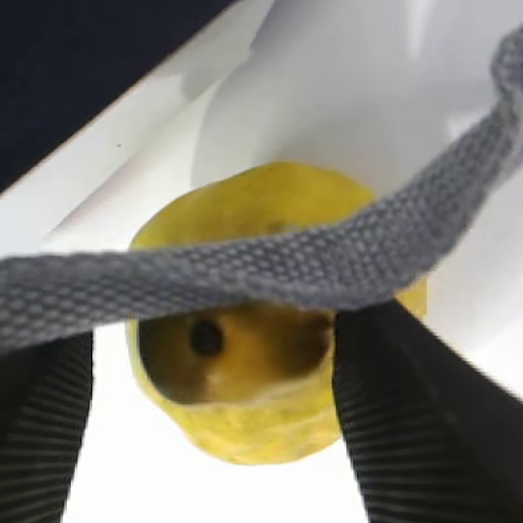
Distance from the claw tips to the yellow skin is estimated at one centimetre.
